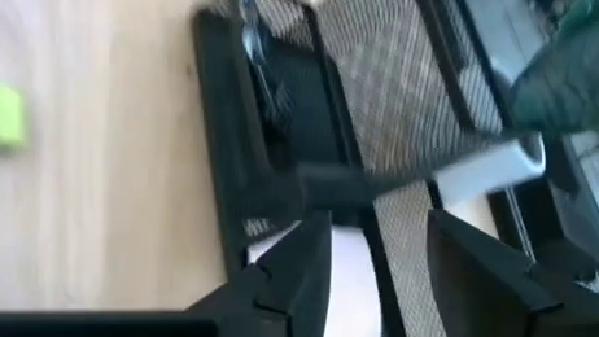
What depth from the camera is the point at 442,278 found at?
0.294ft

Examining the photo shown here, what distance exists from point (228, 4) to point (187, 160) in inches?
2.83

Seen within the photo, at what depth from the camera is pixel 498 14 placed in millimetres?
4077

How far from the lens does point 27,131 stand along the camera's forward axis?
14.7 cm

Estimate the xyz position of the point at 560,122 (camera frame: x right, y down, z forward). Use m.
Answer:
(0.177, -0.031, 0.268)

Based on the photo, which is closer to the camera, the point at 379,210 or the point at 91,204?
the point at 91,204

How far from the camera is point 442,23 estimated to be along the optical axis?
16.9cm

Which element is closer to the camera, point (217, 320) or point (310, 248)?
point (217, 320)

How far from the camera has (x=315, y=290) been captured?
7.8 cm

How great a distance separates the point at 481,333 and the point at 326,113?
0.150m

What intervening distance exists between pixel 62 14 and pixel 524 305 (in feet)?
0.601

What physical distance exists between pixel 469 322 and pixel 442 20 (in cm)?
13.4

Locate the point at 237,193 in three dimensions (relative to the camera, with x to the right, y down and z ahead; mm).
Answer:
(-25, 10, 176)

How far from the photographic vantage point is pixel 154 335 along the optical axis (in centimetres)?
3.7

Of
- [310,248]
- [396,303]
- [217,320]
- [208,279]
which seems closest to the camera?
[217,320]

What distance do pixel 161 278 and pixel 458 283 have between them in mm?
115

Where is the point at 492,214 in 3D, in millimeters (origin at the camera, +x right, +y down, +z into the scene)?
(185, 44, 388)

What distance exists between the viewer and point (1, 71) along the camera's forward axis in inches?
5.78

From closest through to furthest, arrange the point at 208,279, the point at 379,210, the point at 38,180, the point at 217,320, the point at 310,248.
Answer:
the point at 217,320 < the point at 310,248 < the point at 38,180 < the point at 208,279 < the point at 379,210

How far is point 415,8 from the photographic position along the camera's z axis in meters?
0.175

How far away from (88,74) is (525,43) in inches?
191.50

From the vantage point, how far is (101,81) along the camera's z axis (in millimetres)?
170
